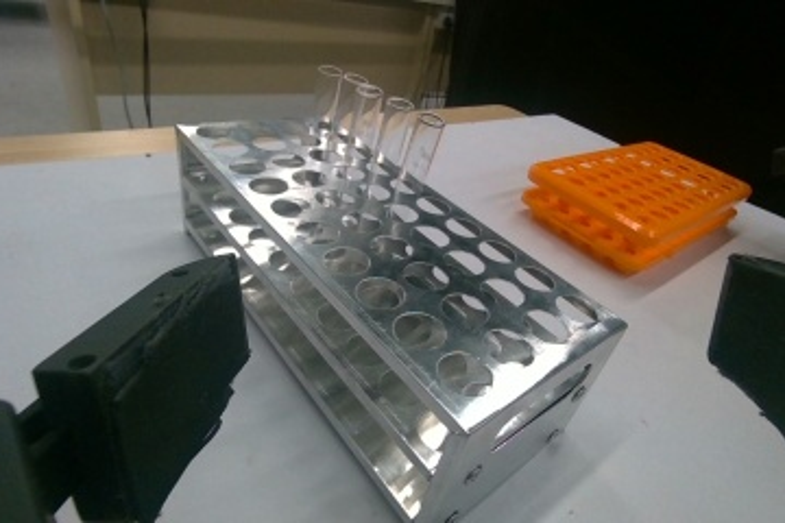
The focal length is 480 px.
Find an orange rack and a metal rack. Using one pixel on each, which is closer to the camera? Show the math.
Orange rack: pixel (631, 201), depth ≈ 39.5 cm
Metal rack: pixel (445, 345), depth ≈ 16.6 cm
Depths: 16.6 < 39.5
Closer to the camera: metal rack
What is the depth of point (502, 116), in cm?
76.4
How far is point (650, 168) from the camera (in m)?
0.47
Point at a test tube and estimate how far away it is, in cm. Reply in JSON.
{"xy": [330, 73], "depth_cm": 29.3}
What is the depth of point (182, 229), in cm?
31.3
